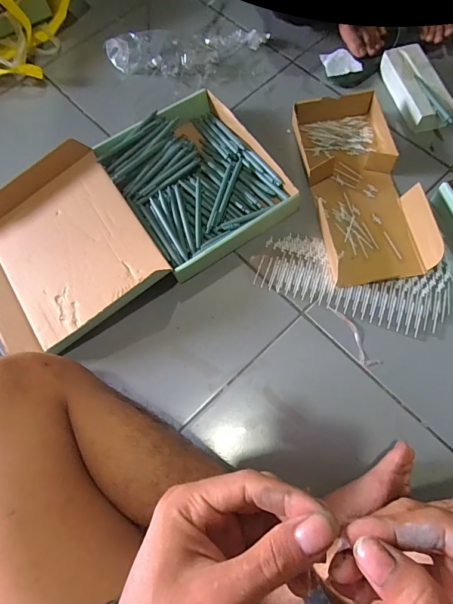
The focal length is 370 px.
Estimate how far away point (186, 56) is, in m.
0.767
